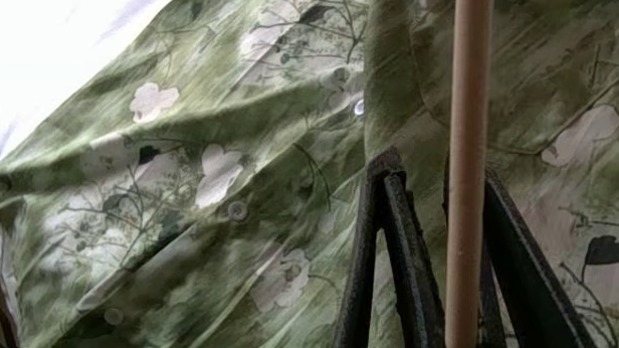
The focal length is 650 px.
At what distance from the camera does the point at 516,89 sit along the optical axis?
34.8cm

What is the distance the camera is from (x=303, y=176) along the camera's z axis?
0.408 metres

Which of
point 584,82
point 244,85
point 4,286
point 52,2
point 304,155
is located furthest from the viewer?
point 52,2

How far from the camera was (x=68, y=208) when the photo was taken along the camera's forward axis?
52.4 centimetres

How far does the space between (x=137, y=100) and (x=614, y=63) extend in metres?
0.363

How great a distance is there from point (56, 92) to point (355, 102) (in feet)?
1.059

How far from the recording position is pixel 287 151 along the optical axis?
1.350 feet

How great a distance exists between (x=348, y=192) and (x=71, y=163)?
244 millimetres

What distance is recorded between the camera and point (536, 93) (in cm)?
34.5

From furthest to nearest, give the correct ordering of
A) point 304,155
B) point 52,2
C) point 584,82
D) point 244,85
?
1. point 52,2
2. point 244,85
3. point 304,155
4. point 584,82

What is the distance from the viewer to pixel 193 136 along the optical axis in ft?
1.579

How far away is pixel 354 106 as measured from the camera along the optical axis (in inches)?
16.27

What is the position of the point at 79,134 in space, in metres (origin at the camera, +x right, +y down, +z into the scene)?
(-0.185, -0.032, 0.553)

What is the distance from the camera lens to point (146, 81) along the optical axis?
1.783ft

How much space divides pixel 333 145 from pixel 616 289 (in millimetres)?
188

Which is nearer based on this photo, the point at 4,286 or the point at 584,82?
the point at 584,82

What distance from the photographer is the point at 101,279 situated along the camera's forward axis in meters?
0.460

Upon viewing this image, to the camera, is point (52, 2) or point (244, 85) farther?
point (52, 2)

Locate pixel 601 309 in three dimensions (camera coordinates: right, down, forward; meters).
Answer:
(0.139, 0.064, 0.293)

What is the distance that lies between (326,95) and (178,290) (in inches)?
6.22

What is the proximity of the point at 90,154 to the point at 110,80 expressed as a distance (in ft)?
0.263

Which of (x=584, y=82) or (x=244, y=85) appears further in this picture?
(x=244, y=85)

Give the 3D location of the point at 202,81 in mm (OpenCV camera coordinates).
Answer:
(-79, -70, 508)
